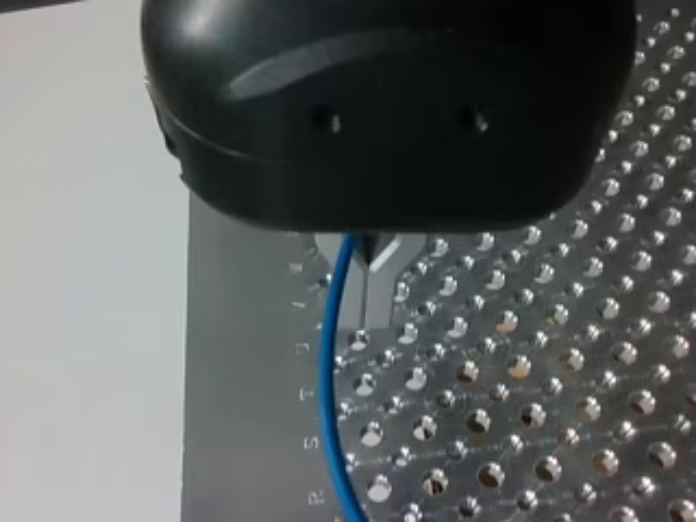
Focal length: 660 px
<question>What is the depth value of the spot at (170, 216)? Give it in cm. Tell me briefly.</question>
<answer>33 centimeters from the camera.</answer>
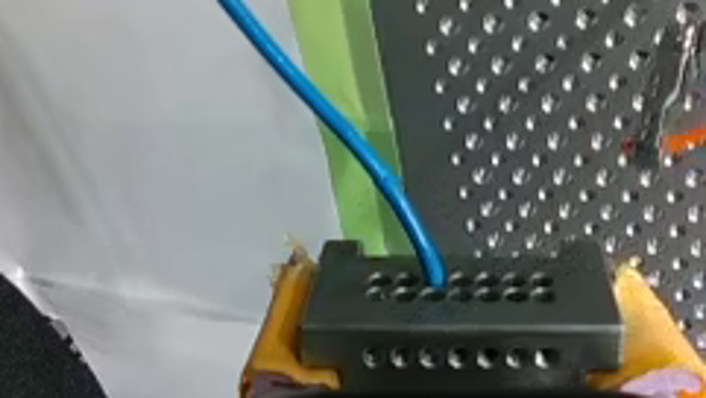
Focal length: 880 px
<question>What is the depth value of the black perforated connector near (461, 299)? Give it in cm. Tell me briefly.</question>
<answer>12 centimeters from the camera.</answer>
